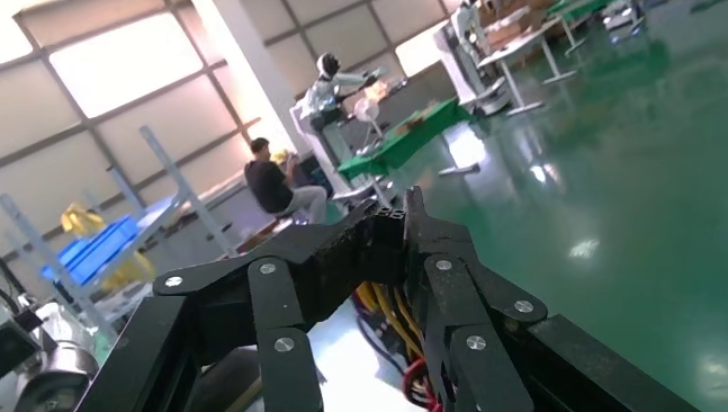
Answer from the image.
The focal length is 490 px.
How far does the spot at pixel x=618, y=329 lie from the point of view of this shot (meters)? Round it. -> 1.8
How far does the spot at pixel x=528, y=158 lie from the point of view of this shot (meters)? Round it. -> 3.7
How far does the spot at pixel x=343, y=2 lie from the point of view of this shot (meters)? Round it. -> 6.5
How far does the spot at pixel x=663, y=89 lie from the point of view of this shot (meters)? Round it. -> 3.6
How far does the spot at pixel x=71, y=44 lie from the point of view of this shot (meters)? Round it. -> 4.9
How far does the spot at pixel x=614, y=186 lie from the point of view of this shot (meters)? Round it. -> 2.7
